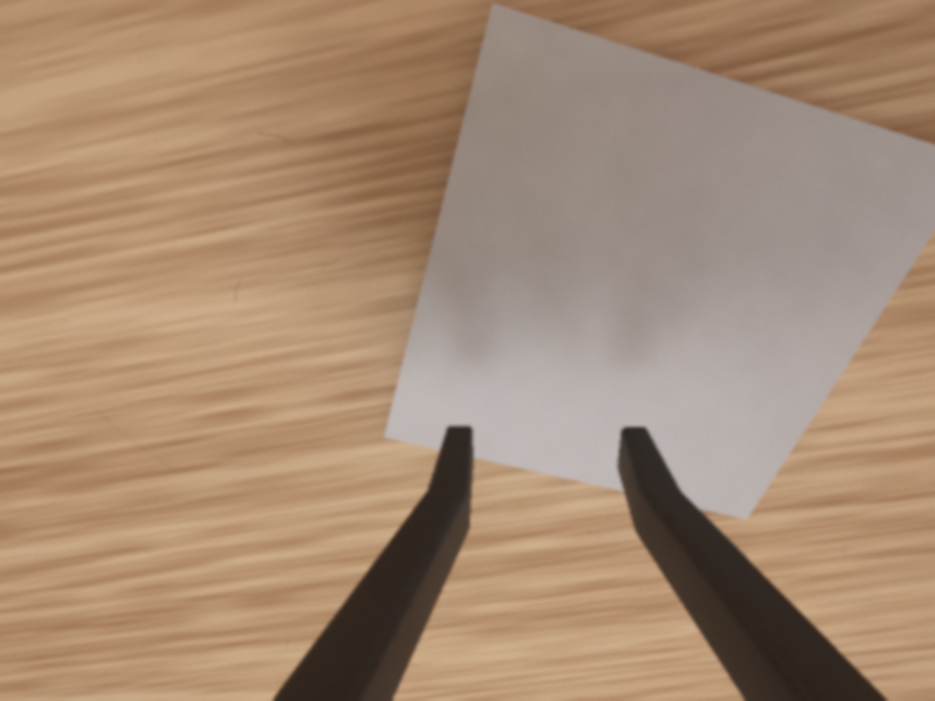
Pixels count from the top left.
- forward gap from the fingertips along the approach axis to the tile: 26 mm
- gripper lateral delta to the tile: right 24 mm
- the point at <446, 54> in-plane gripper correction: left 20 mm, up 74 mm
